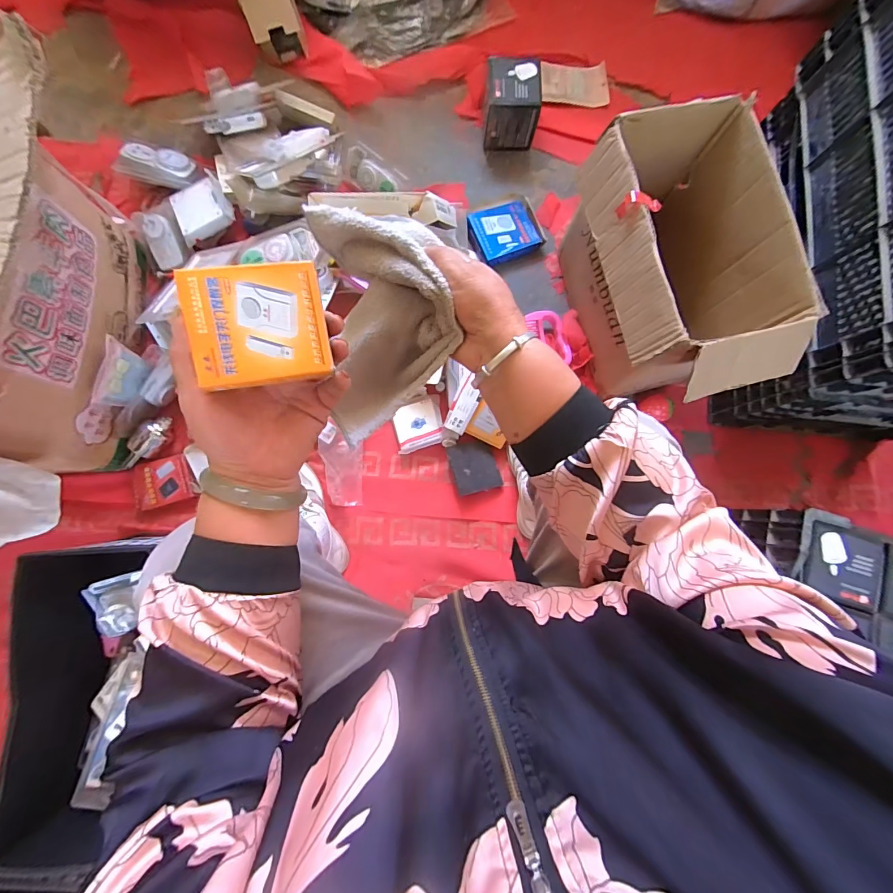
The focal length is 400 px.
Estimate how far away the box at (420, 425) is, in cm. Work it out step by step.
Edges: (416, 399), (427, 447)
Physical size ≈ 9.7 cm
Apparent size = √((427 - 416)² + (447 - 399)²) = 49 px
Depth = focal length × physical size / apparent size = 400 × 9.7 / 49 = 79.2 cm
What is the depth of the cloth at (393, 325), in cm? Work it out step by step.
Edges: (320, 204), (354, 447)
Physical size ≈ 21.7 cm
Apparent size = √((354 - 320)² + (447 - 204)²) = 245 px
Depth = focal length × physical size / apparent size = 400 × 21.7 / 245 = 35.4 cm
